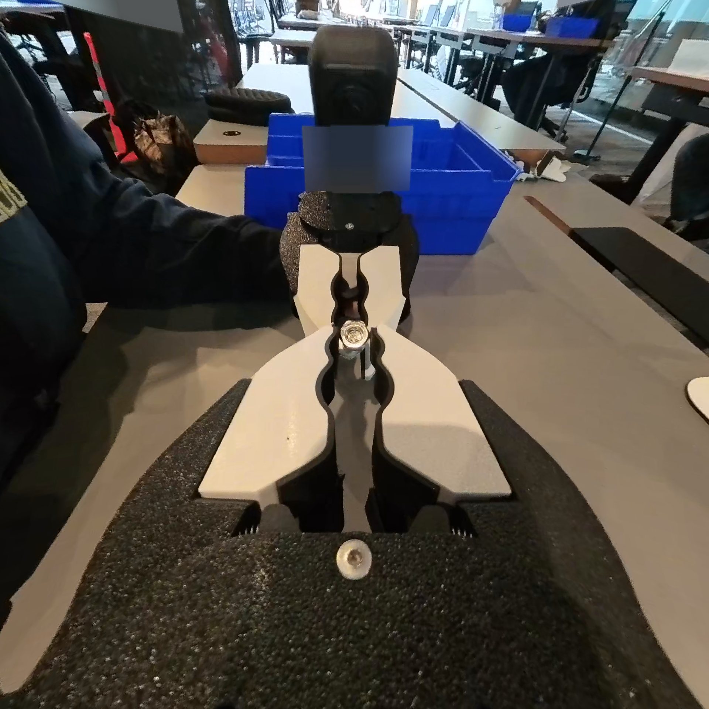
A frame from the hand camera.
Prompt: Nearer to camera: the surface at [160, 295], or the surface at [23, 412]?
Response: the surface at [23, 412]

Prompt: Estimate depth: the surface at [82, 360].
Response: around 253mm

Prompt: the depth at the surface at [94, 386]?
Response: around 237mm

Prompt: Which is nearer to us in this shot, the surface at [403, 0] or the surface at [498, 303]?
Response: the surface at [498, 303]

